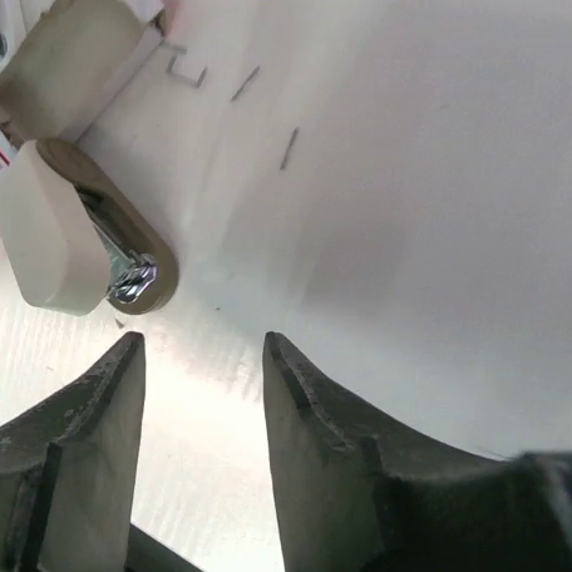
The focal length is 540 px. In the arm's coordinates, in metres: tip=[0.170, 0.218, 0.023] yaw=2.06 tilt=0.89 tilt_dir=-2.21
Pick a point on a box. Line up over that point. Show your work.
Box: pixel (92, 40)
Going straight down, the gripper lands at: (238, 326)
Error right in the picture ≈ -0.055 m
Error up in the picture ≈ 0.095 m
Picture right, in the arm's axes = (cos(yaw), sin(yaw)) = (cos(2.06), sin(2.06)) = (-0.470, 0.883)
Picture up, in the arm's axes = (-sin(yaw), cos(yaw)) = (-0.883, -0.470)
Move = error right × picture right + error up × picture up = -0.055 × (-0.470, 0.883) + 0.095 × (-0.883, -0.470) = (-0.058, -0.093) m
Target = tip + move = (0.170, 0.218) + (-0.058, -0.093) = (0.112, 0.125) m
Length of the move = √((-0.058)² + (-0.093)²) = 0.110 m
Already lined up (within 0.02 m)? 0.110 ≥ 0.02, so no
